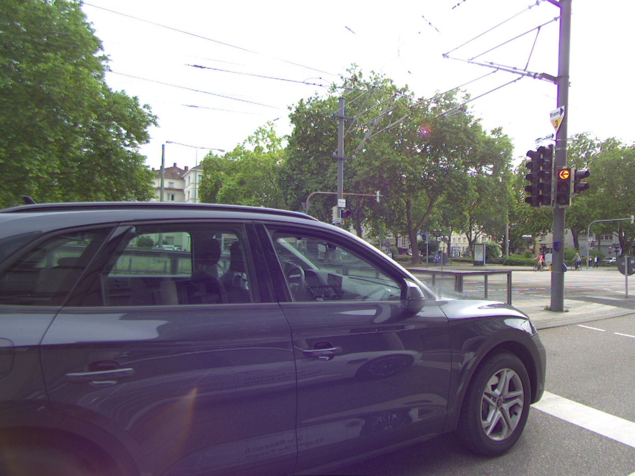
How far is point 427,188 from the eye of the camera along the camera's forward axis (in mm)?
43806

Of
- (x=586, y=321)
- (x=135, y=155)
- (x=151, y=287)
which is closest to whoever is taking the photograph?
(x=151, y=287)

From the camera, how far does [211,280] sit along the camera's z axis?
2.86 meters

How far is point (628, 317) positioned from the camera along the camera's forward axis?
7905 mm

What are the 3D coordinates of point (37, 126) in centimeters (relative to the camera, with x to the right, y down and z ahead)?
(-1707, -655, 2455)

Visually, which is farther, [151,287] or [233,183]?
[233,183]

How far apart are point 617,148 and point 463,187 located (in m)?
40.5

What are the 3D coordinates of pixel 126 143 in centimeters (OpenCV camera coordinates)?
(-1754, -831, 3654)

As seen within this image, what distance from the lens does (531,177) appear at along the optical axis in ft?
30.2

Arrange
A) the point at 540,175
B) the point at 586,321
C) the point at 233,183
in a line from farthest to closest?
1. the point at 233,183
2. the point at 540,175
3. the point at 586,321

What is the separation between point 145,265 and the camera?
1986mm

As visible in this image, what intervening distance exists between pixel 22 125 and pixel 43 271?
3009 cm

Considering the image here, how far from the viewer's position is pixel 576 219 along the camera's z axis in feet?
213

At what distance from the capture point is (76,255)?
164 centimetres

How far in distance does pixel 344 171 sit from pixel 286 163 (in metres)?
6.92

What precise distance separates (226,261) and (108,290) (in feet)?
4.79

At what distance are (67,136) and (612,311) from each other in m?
36.2

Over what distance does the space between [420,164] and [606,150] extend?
133 feet

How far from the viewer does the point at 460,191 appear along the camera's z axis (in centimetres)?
3569

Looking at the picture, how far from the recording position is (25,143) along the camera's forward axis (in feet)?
78.5

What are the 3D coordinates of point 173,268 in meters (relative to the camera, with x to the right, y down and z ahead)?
(-0.68, 0.14, 1.88)

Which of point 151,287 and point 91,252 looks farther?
point 151,287

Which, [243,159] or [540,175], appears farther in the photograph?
[243,159]
